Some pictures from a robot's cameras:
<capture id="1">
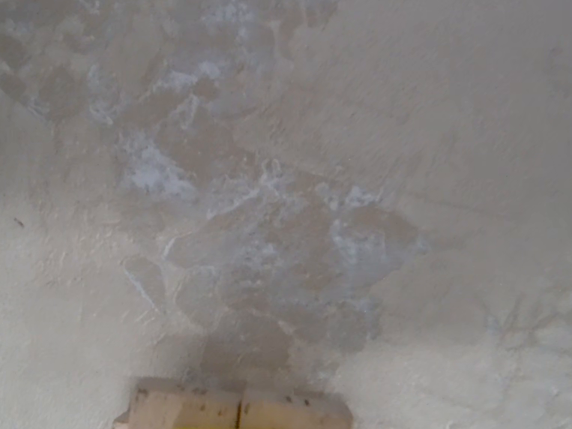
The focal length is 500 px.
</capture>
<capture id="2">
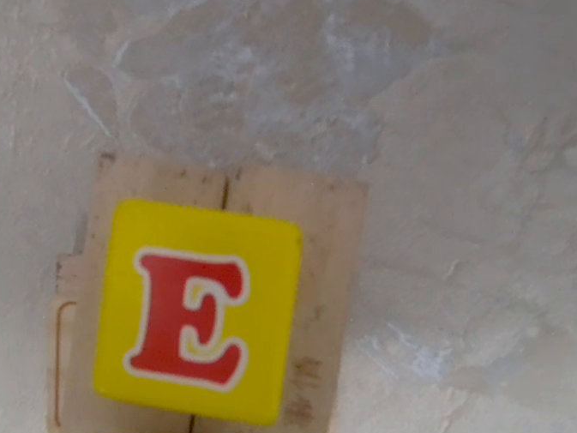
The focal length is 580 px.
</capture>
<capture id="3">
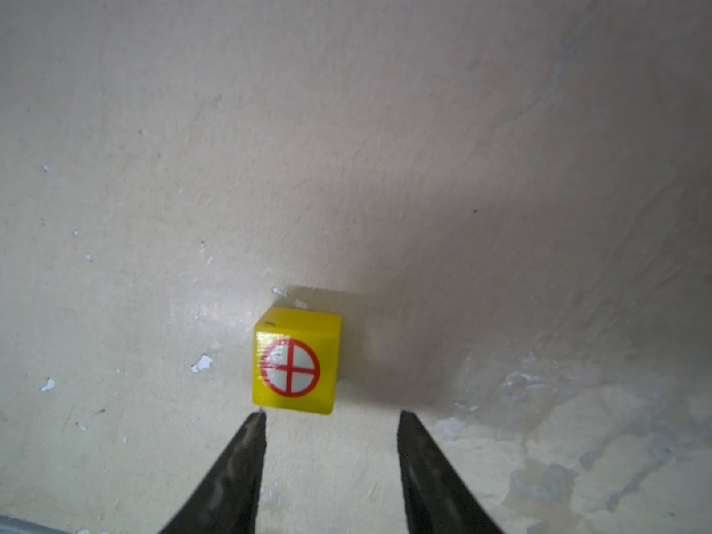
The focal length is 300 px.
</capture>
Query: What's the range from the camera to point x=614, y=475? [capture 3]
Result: Roughly 129 millimeters from the viewpoint.
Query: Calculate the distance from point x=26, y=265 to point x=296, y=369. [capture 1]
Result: That's roughly 101 millimeters.
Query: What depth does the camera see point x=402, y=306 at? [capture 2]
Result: Somewhere near 167 millimeters.
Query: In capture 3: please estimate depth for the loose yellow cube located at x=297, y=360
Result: I'd estimate 102 millimeters.
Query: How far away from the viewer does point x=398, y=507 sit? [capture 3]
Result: Somewhere near 136 millimeters.
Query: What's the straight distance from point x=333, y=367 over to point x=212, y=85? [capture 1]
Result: That's roughly 99 millimeters.
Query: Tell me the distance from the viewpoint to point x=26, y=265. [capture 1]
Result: I'd estimate 170 millimeters.
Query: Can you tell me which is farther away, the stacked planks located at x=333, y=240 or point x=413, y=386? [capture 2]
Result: That would be point x=413, y=386.
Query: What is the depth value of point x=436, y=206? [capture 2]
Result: I'd say 169 millimeters.
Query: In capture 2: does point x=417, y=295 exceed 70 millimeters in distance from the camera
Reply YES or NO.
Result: YES
